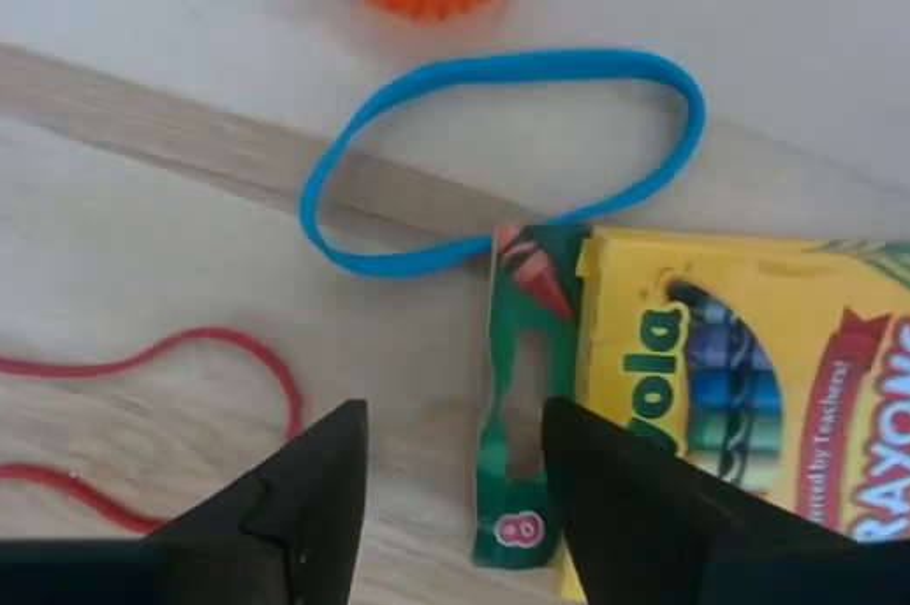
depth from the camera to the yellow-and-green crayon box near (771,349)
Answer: About 10.2 cm
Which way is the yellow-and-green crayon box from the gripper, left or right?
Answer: Right
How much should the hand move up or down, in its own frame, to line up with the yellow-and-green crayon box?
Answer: 1.6 cm up
